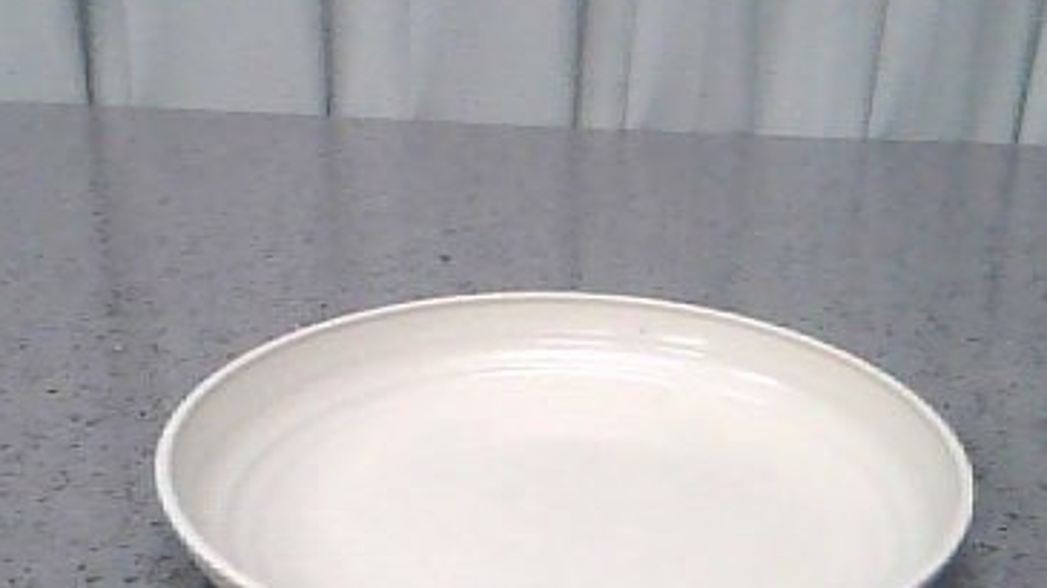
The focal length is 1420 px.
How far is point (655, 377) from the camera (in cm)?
42.6
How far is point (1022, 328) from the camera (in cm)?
51.6
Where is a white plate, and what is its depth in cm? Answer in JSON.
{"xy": [486, 500], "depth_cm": 36.4}
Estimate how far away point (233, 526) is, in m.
0.338
